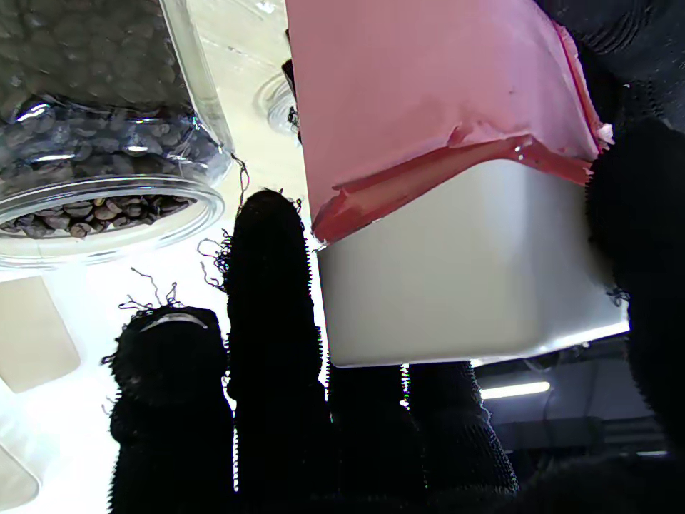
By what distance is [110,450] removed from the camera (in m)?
0.429

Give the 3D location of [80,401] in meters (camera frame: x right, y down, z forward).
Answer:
(-0.273, 0.152, 0.430)

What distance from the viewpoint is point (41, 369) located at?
0.420 metres

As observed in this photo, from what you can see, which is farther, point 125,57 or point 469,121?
point 125,57

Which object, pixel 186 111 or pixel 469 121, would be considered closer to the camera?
pixel 469 121

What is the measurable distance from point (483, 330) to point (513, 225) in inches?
0.80

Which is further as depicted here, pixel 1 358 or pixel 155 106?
pixel 1 358

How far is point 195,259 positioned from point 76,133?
51.6 centimetres

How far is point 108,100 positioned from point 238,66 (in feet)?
0.659

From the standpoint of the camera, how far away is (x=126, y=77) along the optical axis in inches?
5.38

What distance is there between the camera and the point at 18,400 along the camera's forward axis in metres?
0.395

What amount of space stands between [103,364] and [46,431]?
8.1 cm

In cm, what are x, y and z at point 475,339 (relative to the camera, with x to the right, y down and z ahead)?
(2.5, 1.6, 7.2)

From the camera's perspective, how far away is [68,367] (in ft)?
1.431

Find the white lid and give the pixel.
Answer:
[466,287]

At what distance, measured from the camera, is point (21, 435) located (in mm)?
385

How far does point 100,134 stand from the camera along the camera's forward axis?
0.439 feet

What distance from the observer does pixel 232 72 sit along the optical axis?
312mm
